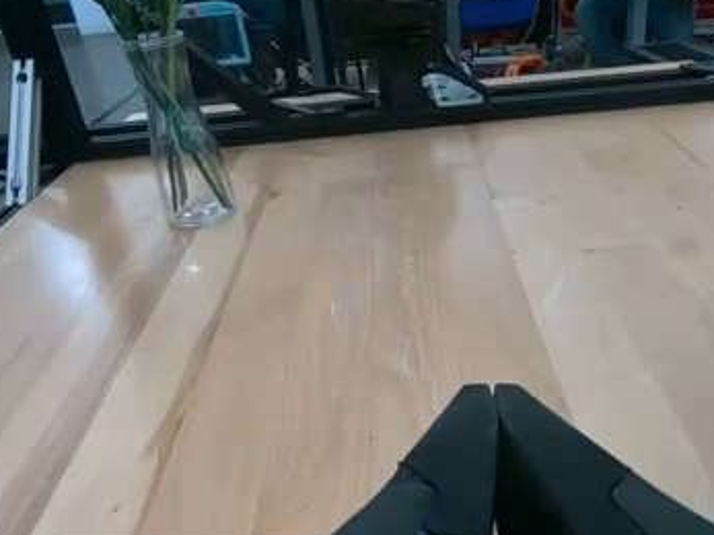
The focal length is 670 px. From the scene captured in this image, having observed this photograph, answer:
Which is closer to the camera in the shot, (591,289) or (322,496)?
(322,496)

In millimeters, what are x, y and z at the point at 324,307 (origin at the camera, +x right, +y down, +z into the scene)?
(-19, 25, 414)

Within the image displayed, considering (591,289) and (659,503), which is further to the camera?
(591,289)

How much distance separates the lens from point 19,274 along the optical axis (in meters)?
0.516

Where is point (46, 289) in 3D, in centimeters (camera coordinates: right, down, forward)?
(-21.5, 1.6, 48.9)

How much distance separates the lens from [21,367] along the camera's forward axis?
40.5 cm

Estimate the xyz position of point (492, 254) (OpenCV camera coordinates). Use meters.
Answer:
(0.093, -0.009, 0.445)

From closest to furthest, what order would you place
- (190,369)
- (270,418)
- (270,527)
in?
(270,527) → (270,418) → (190,369)

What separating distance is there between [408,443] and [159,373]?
15.5 centimetres

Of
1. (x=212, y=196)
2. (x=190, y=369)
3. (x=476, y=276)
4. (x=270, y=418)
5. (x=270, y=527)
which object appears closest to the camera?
(x=270, y=527)

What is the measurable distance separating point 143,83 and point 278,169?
0.536 feet

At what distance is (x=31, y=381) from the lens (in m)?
0.390

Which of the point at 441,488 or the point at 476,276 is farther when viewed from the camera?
the point at 476,276

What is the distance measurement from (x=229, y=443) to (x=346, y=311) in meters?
0.118

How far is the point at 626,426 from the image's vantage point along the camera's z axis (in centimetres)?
28.6

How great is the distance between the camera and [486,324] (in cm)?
37.2

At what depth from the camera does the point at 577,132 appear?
64.2cm

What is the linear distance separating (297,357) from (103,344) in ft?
0.413

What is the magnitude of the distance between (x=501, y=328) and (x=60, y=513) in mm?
232

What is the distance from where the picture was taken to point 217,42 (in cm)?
259.3

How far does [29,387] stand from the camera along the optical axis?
384 mm

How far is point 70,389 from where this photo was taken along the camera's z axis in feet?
1.236

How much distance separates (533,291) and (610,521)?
0.347 metres
